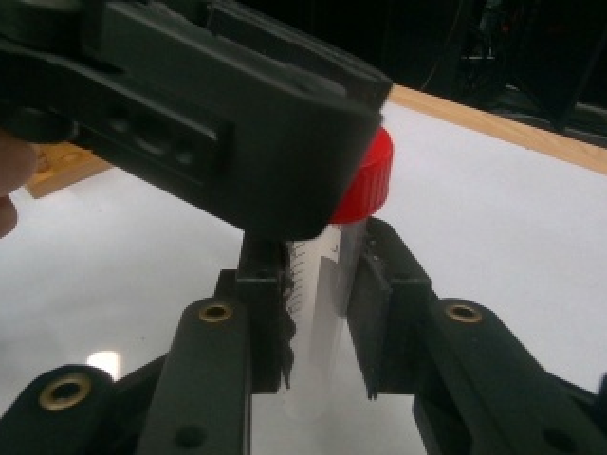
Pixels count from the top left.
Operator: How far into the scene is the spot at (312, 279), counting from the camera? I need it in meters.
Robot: 0.092 meters.
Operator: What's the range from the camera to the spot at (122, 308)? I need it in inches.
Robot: 9.8 inches.
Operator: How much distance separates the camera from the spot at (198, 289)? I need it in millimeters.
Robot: 262 millimeters.
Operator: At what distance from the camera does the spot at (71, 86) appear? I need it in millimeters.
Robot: 52 millimeters.
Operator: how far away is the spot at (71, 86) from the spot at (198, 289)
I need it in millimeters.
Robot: 221 millimeters.
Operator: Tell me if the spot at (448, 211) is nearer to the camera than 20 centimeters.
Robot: No.
